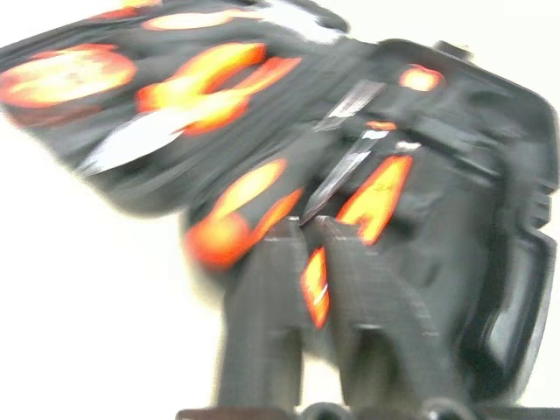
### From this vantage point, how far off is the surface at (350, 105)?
approximately 21.5 cm

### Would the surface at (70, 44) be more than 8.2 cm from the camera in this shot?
yes

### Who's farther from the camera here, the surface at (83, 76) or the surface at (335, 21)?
the surface at (335, 21)

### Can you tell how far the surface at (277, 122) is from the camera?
approximately 19.4 cm

